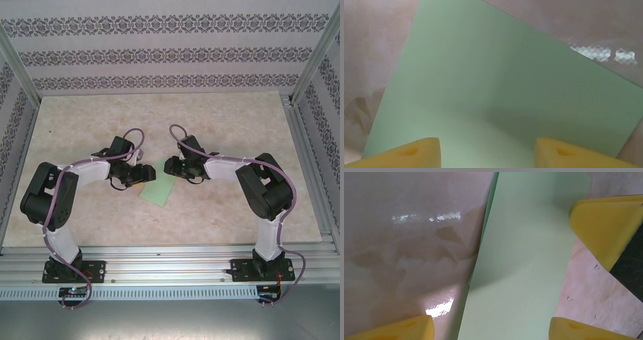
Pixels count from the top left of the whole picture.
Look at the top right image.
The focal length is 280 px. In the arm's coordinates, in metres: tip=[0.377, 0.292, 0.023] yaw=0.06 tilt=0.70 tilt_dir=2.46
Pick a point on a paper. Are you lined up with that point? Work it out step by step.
Paper: at (493, 85)
Where the gripper would land if lowered vertically: (507, 139)
Gap right in the image ≈ -0.005 m
Gap up in the image ≈ 0.020 m
Image right, in the arm's axes = (cos(yaw), sin(yaw)) = (cos(0.06), sin(0.06)) = (0.998, 0.060)
Image up, in the arm's axes = (-sin(yaw), cos(yaw)) = (-0.060, 0.998)
Move = gap right * image right + gap up * image up = -0.005 * (0.998, 0.060) + 0.020 * (-0.060, 0.998) = (-0.006, 0.020) m
Goal = tip + move = (0.377, 0.292) + (-0.006, 0.020) = (0.371, 0.312) m
Length of the move = sqrt((-0.006)^2 + 0.020^2) = 0.021 m
Lined up (within 0.02 m)? 0.021 >= 0.02, so no
